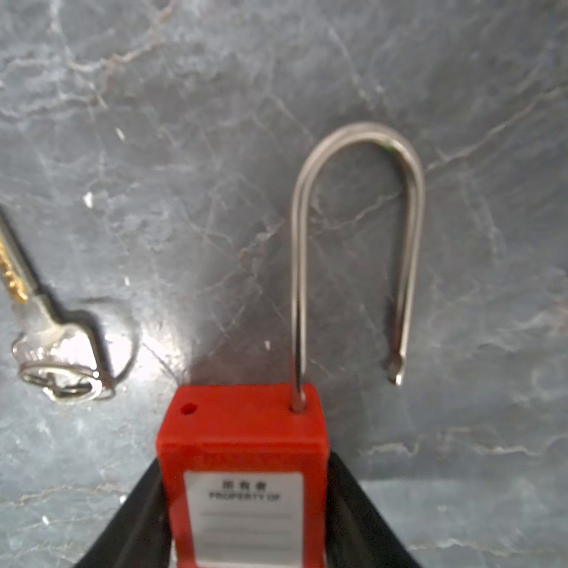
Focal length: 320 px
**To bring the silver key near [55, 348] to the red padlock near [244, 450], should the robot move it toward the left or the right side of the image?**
right

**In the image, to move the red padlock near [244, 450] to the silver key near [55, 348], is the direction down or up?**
up

